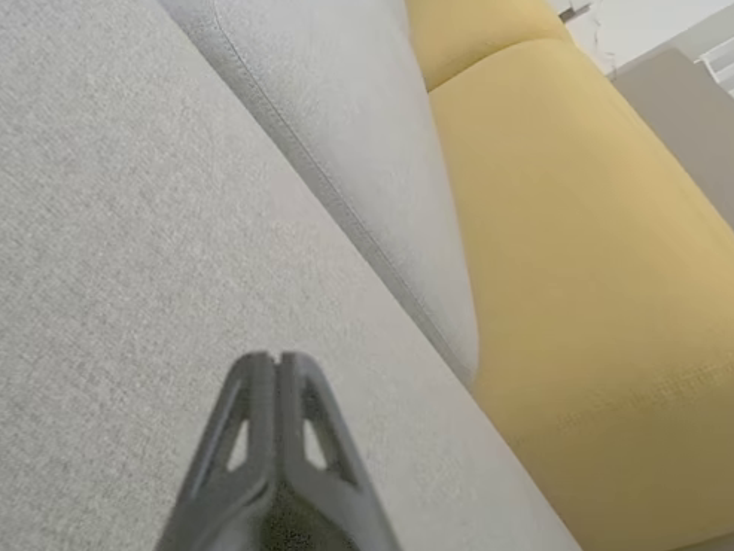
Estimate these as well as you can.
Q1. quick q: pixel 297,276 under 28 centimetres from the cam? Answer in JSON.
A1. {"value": false}

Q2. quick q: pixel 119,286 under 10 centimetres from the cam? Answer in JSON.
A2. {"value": false}

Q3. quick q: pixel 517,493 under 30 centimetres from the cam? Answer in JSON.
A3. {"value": false}

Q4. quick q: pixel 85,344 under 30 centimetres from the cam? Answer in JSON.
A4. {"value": true}

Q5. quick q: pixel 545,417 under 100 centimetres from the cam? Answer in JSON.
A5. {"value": true}

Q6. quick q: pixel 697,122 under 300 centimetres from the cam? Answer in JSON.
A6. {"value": true}

